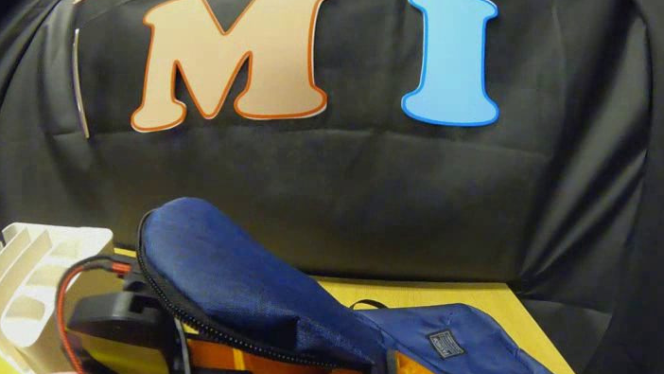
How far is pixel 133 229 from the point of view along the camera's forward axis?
0.583m

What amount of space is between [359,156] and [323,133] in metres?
0.072

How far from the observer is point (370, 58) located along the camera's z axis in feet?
1.476

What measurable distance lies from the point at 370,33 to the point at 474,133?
25.5 centimetres

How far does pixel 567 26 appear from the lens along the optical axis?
385 millimetres

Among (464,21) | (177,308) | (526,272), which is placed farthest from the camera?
(526,272)

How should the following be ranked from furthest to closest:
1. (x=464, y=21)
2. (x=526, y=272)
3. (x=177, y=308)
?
(x=526, y=272) → (x=464, y=21) → (x=177, y=308)

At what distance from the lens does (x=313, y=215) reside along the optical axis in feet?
1.696

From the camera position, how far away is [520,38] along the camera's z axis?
409mm

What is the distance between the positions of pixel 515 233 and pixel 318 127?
406 mm

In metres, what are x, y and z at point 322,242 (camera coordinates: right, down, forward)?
(-0.019, 0.111, 0.530)

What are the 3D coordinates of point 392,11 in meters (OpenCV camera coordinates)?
(0.083, -0.342, 0.431)

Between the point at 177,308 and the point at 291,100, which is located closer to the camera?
the point at 177,308

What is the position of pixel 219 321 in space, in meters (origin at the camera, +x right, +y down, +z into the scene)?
(-0.044, 0.053, 0.097)

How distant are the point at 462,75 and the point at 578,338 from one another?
70.5cm

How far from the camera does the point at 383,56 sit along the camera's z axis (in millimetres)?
447

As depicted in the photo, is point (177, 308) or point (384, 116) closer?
point (177, 308)

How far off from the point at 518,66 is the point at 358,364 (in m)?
0.548

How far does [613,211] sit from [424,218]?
0.428 meters

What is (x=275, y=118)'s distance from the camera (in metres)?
0.483

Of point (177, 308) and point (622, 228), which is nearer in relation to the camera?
point (177, 308)

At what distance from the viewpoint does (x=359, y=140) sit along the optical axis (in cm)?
47.8

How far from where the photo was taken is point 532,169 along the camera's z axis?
0.447 meters
